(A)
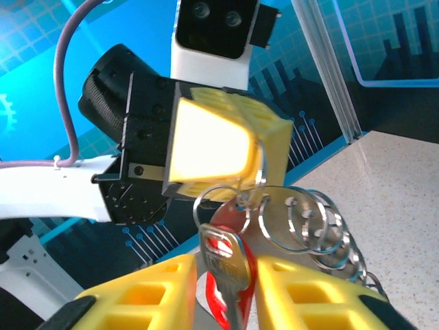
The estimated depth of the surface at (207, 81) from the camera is 0.162 metres.
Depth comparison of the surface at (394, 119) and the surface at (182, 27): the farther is the surface at (394, 119).
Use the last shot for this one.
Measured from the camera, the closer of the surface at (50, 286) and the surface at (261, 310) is the surface at (261, 310).
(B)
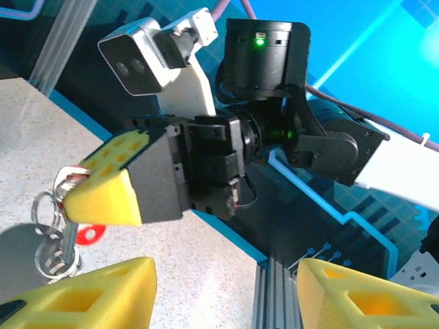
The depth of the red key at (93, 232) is 0.172 metres.
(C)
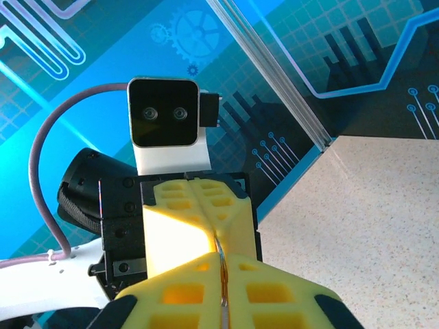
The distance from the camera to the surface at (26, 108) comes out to 0.614 metres.
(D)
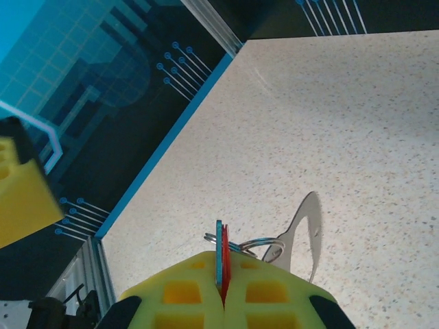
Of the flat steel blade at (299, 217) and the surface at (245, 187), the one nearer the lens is the flat steel blade at (299, 217).
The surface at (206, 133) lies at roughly 0.656 metres from the camera.
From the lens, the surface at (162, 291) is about 0.068 metres away.
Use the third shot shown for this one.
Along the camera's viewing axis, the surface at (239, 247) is 0.105 metres out.
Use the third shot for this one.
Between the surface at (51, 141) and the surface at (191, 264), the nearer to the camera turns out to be the surface at (191, 264).
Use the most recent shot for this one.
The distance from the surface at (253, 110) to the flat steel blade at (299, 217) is 0.279 metres.
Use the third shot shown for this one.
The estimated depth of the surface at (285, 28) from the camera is 0.641 metres.
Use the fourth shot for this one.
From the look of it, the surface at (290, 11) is 0.543 metres from the camera.
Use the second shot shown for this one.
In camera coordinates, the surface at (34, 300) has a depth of 0.065 metres.
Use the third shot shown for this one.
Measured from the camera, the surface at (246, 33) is 0.735 metres away.
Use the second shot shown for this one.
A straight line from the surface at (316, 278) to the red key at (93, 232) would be 0.140 metres long.
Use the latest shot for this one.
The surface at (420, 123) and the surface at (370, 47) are 0.186 metres apart.
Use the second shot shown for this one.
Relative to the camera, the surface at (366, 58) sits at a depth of 0.568 metres.
